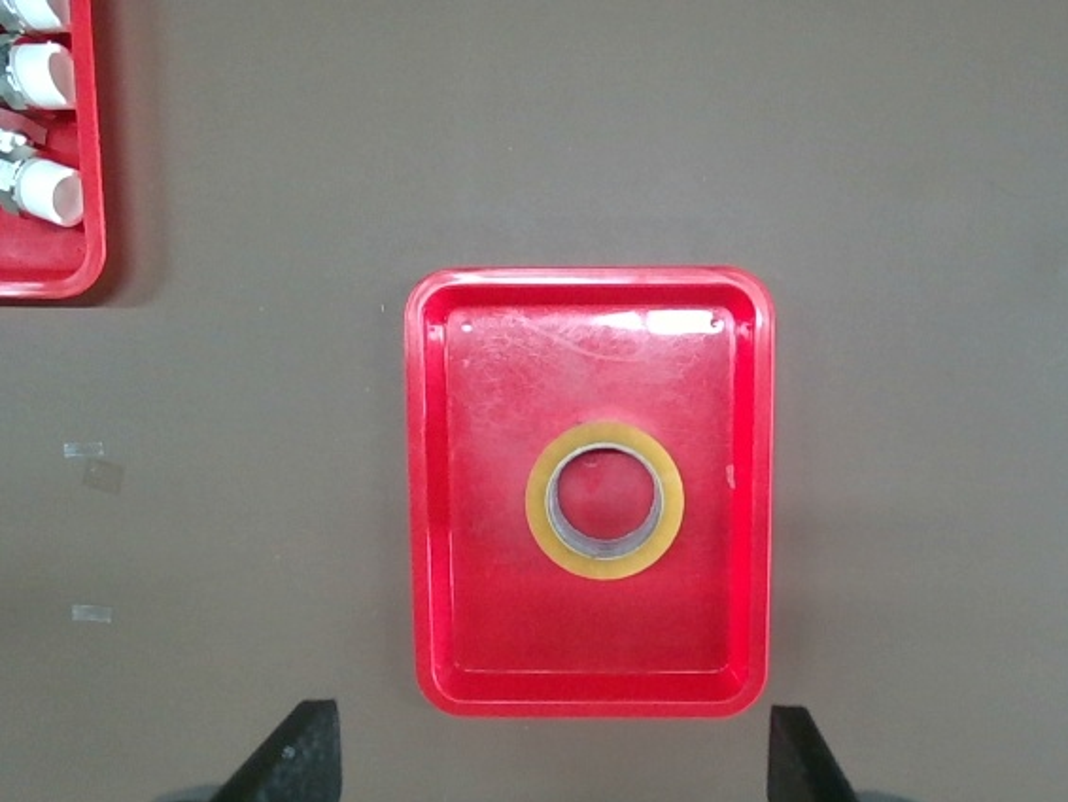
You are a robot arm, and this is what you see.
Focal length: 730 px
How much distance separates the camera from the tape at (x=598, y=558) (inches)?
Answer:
20.3 inches
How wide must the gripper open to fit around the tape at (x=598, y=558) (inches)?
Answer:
4.3 inches
